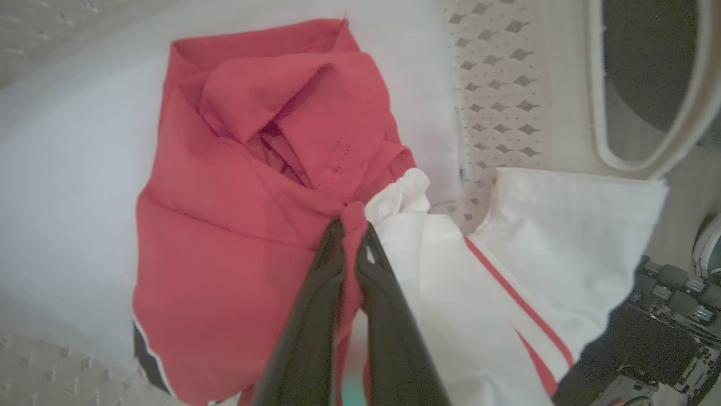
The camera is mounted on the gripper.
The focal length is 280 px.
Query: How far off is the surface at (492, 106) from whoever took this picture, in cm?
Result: 16 centimetres
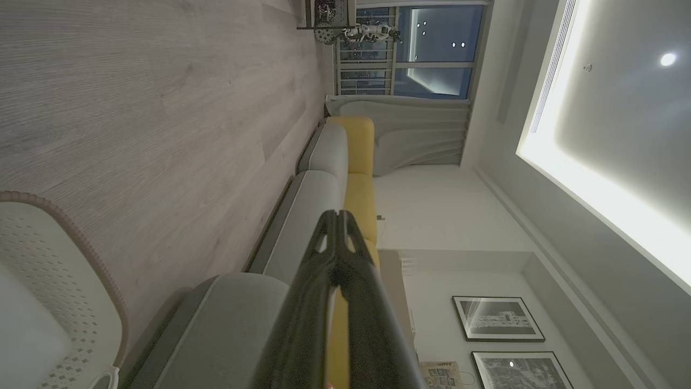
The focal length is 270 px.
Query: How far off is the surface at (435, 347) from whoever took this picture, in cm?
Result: 193 centimetres
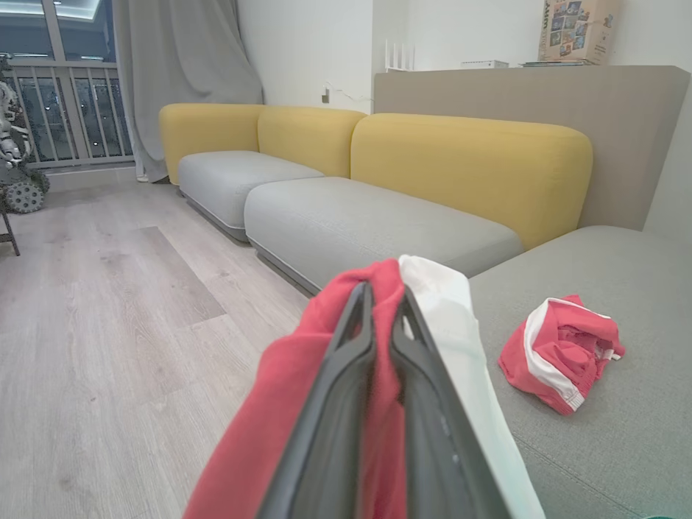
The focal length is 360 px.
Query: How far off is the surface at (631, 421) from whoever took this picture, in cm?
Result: 42 centimetres
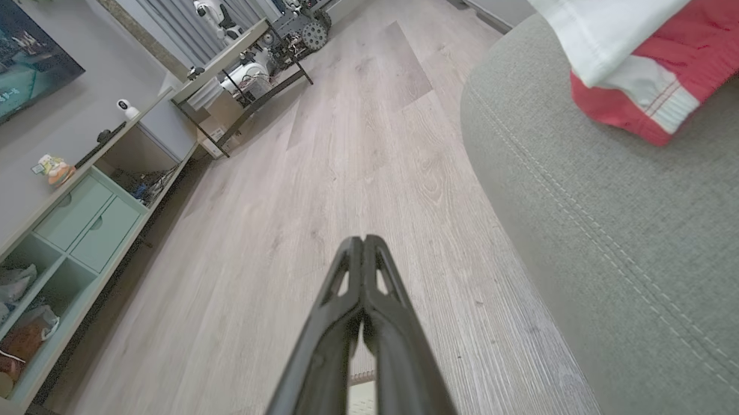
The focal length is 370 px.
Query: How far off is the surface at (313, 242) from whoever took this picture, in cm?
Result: 106 centimetres
